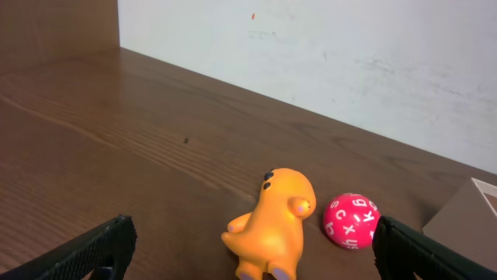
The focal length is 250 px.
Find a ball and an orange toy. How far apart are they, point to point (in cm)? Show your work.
Ball: pixel (352, 215), depth ≈ 28.2 cm
Orange toy: pixel (265, 236), depth ≈ 22.1 cm
Offset across the image ≈ 10.2 cm
Depth offset = 28.2 − 22.1 = 6.1 cm
Distance = √(offset across the image² + depth offset²) = √(10.2² + 6.1²) = 11.9 cm
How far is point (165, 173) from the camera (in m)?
0.341
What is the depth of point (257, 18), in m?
0.546
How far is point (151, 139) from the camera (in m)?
0.394
